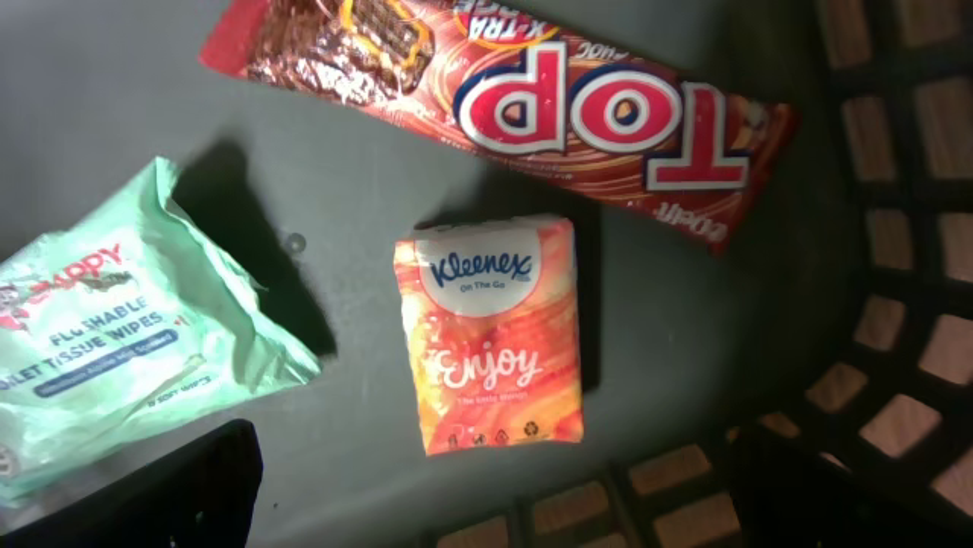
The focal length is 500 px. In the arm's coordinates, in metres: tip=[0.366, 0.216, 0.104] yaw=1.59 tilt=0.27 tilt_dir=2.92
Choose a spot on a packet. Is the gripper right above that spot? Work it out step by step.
Packet: pixel (484, 276)
Going straight down, the gripper lands at: (476, 353)
Gap right in the image ~ 0.002 m
Gap up in the image ~ 0.023 m
Image right, in the arm's axes = (cos(yaw), sin(yaw)) = (cos(1.59), sin(1.59)) = (-0.019, 1.000)
Image up, in the arm's axes = (-sin(yaw), cos(yaw)) = (-1.000, -0.019)
Move = gap right * image right + gap up * image up = 0.002 * (-0.019, 1.000) + 0.023 * (-1.000, -0.019) = (-0.023, 0.002) m
New position = tip + move = (0.366, 0.216) + (-0.023, 0.002) = (0.343, 0.218) m
Length of the move = sqrt((-0.023)**2 + 0.002**2) = 0.023 m
Lined up (within 0.02 m)? 0.023 >= 0.02, so no
